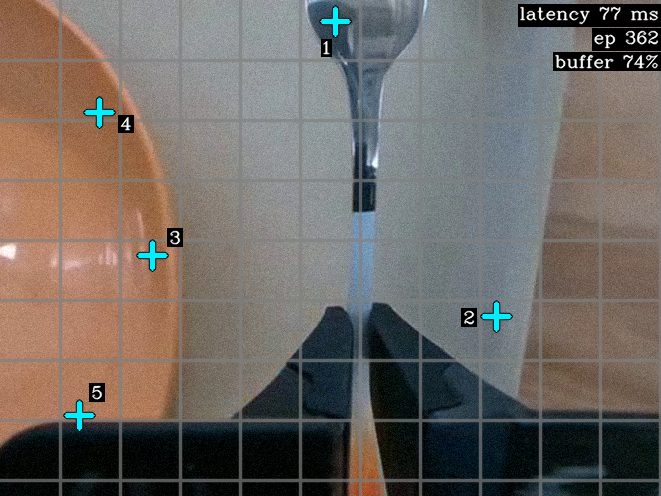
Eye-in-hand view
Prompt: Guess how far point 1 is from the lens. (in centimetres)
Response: It's 10.0 centimeters away.

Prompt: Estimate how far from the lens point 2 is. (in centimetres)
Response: That's 13.4 centimeters.

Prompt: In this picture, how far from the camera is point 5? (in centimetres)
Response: Point 5 sits about 17.1 centimeters away.

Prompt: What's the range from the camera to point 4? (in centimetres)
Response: Estimated at 16.0 centimeters.

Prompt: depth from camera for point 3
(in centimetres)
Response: I'd estimate 16.4 centimeters.

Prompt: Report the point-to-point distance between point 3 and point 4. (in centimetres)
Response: It's about 5.6 centimeters.

